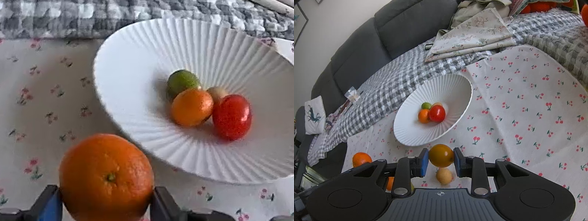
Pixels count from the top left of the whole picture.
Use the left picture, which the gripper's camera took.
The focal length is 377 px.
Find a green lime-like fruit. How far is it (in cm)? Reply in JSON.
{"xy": [183, 82], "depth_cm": 33.5}
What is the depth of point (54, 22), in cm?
39.0
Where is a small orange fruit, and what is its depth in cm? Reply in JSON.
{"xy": [191, 107], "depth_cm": 30.8}
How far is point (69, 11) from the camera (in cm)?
39.4
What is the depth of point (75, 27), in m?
0.40
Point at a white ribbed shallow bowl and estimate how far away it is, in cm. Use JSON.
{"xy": [264, 70], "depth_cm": 36.7}
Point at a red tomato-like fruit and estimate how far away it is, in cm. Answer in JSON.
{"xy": [232, 116], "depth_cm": 30.2}
